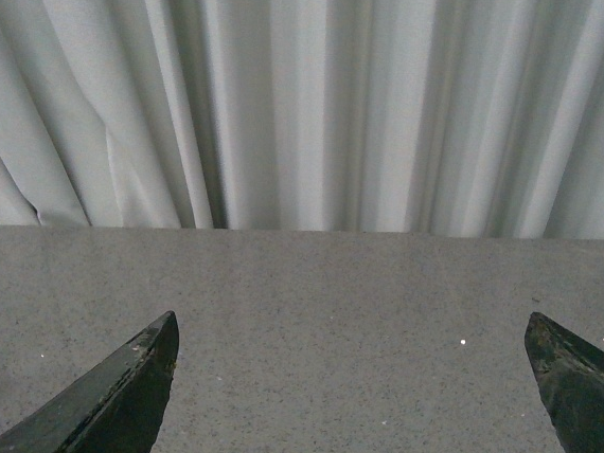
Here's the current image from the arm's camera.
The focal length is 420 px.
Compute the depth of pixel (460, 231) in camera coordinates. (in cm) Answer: 68.6 centimetres.
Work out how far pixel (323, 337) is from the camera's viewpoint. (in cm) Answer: 47.8 centimetres.
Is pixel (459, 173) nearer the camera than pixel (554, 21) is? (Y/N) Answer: N.
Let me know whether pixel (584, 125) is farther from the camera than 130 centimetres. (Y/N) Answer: N.
